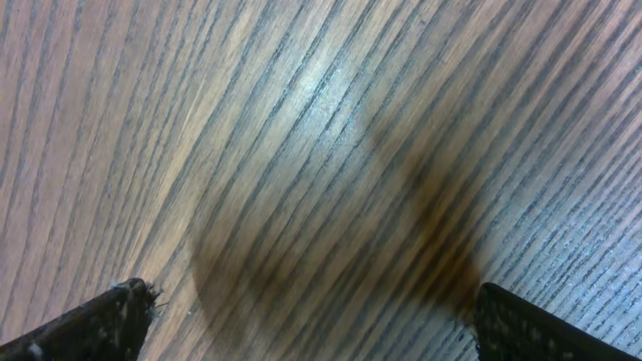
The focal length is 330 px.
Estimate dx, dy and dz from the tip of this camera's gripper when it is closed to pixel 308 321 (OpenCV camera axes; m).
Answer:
(-0.003, 0.015, 0.019)

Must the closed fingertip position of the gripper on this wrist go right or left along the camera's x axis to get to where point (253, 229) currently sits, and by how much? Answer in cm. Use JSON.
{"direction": "left", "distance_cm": 2.2}

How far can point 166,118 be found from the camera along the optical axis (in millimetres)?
113

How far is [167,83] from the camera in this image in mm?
111

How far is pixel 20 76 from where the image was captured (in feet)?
0.406

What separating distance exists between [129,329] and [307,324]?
0.185ft

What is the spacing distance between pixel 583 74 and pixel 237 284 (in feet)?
0.407

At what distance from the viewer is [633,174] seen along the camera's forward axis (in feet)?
0.286

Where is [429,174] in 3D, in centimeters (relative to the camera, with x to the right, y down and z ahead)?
(3.4, -0.1, 9.8)

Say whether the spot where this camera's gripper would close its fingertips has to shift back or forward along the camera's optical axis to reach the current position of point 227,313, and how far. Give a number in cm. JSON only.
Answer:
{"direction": "forward", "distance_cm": 2.5}

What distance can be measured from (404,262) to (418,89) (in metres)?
0.053

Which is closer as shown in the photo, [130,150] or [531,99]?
[531,99]

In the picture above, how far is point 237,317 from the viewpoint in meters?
0.120

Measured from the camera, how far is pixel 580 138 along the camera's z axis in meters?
0.089

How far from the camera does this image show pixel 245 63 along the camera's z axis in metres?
0.105

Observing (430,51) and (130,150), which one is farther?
(130,150)

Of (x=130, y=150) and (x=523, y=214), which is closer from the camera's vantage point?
(x=523, y=214)

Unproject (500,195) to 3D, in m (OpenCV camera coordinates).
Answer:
(0.053, 0.005, 0.095)

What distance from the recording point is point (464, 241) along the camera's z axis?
0.324 feet

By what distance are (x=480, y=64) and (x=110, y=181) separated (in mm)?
132

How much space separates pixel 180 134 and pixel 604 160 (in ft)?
0.425

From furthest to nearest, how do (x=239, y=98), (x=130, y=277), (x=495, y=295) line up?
(x=130, y=277) > (x=239, y=98) > (x=495, y=295)

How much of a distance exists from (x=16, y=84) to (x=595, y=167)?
0.654 ft

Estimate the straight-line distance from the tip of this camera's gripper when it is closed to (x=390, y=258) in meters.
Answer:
0.027

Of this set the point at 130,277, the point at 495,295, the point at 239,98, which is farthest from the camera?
the point at 130,277

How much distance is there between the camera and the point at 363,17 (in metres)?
0.095

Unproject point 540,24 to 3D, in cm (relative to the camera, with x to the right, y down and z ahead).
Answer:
(6.0, -4.2, 8.6)
